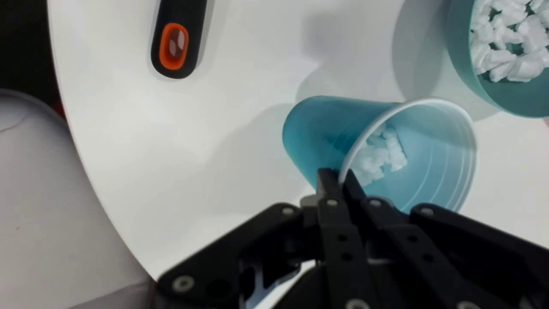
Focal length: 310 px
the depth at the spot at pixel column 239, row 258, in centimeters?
9.5 centimeters
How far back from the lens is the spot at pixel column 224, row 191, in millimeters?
336 millimeters
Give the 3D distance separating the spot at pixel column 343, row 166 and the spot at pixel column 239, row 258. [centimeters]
7.8 centimeters
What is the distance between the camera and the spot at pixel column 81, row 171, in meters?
0.589 meters
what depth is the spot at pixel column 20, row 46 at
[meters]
0.924 meters
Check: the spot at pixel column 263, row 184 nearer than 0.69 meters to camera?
yep
